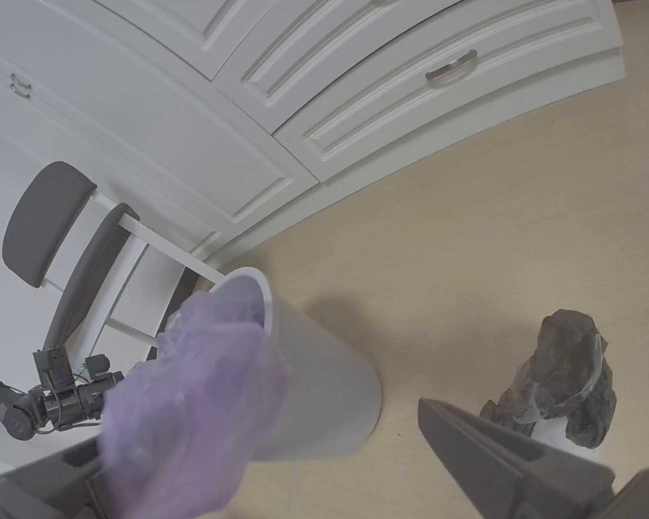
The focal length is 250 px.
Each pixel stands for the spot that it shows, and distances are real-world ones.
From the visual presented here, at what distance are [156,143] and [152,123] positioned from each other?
0.210 feet

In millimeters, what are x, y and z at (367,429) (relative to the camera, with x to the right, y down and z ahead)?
(63, 224, 289)

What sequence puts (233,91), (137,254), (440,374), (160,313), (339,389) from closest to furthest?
(339,389) < (440,374) < (137,254) < (233,91) < (160,313)

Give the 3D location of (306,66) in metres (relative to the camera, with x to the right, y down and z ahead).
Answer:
(-0.027, -0.376, 0.421)

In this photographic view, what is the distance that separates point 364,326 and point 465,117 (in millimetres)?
479

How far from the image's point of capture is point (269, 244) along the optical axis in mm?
879

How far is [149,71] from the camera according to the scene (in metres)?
0.417

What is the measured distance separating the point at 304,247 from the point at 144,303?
3.080 feet

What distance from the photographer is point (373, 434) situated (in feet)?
0.977

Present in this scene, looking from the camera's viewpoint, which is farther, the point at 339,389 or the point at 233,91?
the point at 233,91

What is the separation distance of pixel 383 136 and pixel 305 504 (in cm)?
71.4

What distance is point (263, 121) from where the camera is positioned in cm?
52.8

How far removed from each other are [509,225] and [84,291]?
0.728 meters

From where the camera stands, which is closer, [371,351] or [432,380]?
[432,380]

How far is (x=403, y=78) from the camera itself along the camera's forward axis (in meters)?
0.421

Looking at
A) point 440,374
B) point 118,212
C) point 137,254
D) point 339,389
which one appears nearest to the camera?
point 339,389

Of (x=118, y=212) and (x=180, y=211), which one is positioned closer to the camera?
(x=118, y=212)

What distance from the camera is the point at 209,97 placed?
482mm

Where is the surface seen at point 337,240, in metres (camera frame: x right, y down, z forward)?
(0.032, -0.046, 0.618)

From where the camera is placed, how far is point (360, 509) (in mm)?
237

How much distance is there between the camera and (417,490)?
0.714 ft

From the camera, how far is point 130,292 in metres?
1.001

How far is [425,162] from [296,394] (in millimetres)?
558
